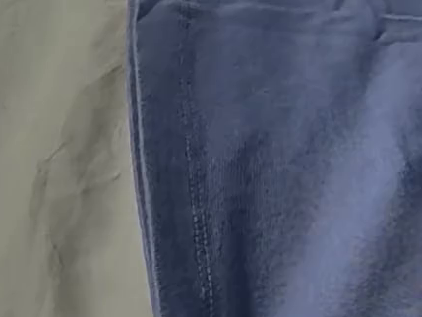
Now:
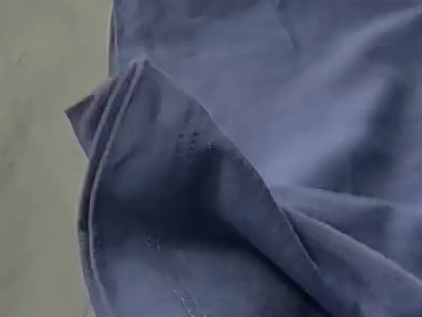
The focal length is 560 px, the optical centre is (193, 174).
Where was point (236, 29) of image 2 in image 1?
out of view
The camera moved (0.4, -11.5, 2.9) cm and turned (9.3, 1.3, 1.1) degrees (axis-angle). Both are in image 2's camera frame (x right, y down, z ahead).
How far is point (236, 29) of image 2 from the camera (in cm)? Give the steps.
Same point in image 1: out of view, so can't triangulate
Depth by eye ≈ 30.4 cm
